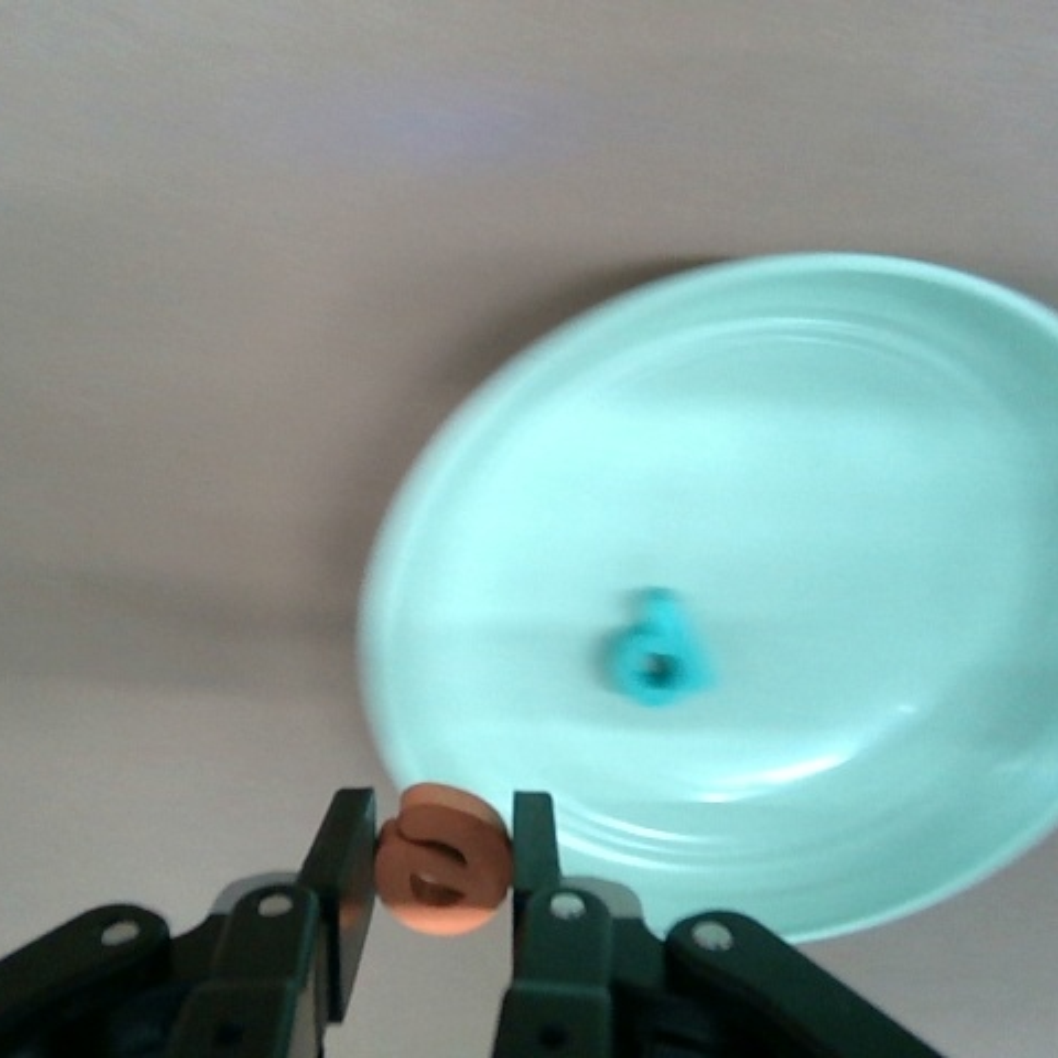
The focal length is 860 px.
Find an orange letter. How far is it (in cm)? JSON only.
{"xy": [441, 860], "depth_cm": 15.1}
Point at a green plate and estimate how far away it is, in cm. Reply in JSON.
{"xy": [937, 439], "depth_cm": 20.6}
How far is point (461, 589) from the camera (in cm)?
22.1
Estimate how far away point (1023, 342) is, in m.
0.185
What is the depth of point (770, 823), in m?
0.260
